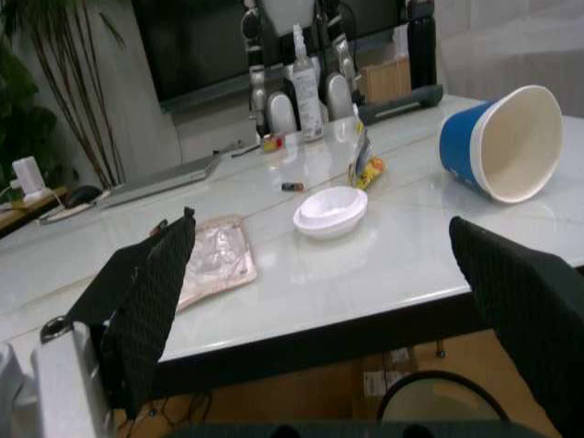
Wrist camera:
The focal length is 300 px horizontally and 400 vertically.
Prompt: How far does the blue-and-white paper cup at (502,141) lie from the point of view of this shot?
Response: about 1.0 feet

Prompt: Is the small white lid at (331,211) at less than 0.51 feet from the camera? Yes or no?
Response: no

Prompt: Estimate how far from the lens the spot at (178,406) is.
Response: about 4.3 feet

